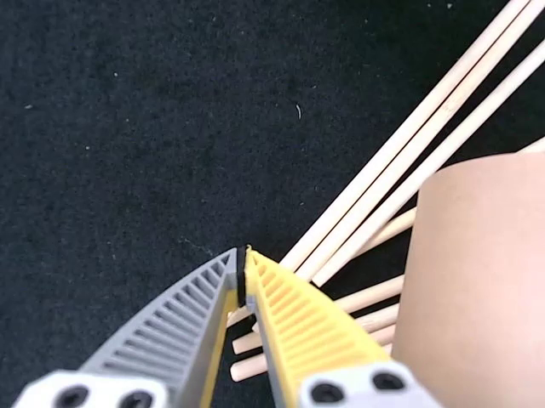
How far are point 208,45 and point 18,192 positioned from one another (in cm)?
8.3

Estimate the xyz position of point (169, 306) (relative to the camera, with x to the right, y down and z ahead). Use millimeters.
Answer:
(-24, 28, 99)

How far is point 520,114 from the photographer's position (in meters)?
0.146

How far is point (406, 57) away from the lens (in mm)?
144

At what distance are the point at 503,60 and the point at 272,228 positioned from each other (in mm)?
109

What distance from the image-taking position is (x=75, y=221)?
0.432 feet

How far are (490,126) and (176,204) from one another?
0.390 ft

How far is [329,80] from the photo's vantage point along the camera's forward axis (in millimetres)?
142

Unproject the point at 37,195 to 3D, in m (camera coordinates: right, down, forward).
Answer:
(-0.076, -0.001, 0.132)

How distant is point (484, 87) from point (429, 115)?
0.028 metres

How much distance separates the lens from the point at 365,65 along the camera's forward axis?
0.143 metres

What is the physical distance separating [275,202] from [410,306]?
0.057 m

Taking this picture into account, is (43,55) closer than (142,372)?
No

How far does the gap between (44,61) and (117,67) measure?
0.025 m

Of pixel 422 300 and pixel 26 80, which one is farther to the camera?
pixel 26 80

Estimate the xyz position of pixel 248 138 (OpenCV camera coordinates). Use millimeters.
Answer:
(-5, -22, 138)

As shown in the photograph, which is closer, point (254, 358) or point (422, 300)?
point (422, 300)

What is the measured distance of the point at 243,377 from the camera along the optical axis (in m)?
0.131

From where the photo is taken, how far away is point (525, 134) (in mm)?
146

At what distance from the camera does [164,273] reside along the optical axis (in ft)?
0.435

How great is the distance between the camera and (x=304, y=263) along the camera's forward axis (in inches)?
5.23
